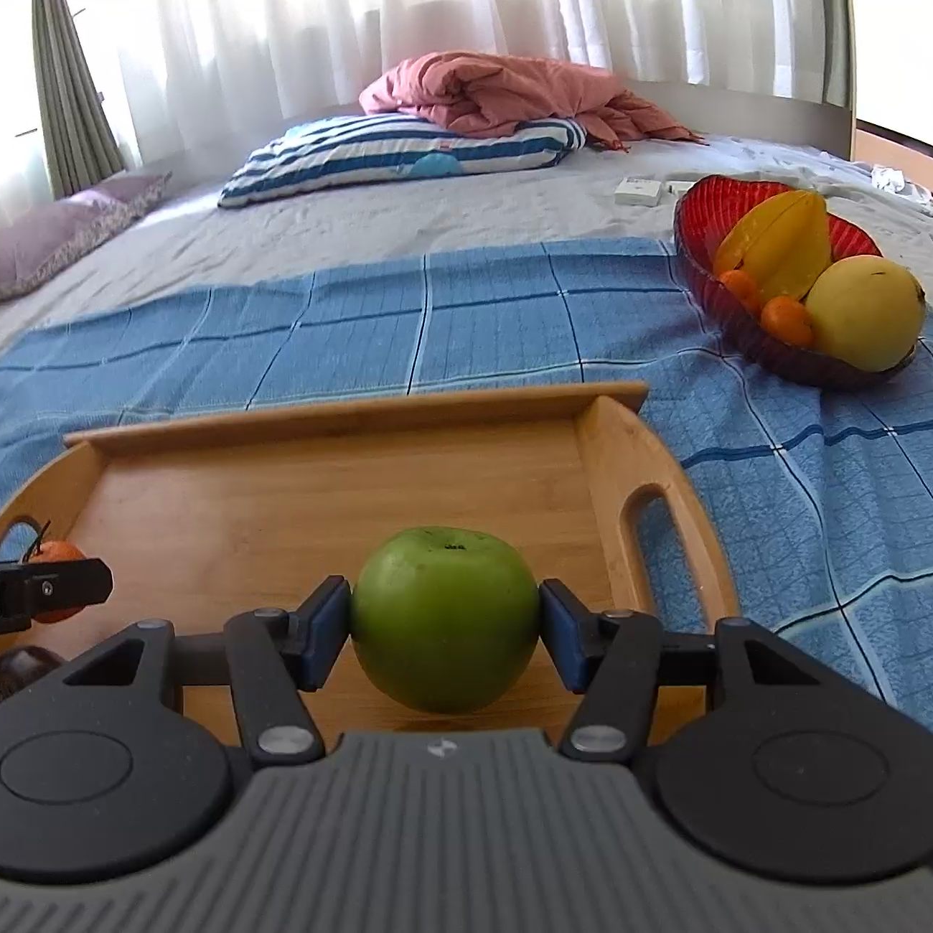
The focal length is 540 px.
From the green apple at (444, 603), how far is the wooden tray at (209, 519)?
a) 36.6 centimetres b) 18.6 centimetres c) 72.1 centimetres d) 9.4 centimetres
b
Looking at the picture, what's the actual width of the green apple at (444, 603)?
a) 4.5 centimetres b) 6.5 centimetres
a
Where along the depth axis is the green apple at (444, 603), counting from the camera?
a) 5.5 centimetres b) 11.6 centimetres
b
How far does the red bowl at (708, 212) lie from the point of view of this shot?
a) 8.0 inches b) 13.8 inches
b
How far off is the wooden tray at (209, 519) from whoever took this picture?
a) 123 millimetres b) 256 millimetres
b
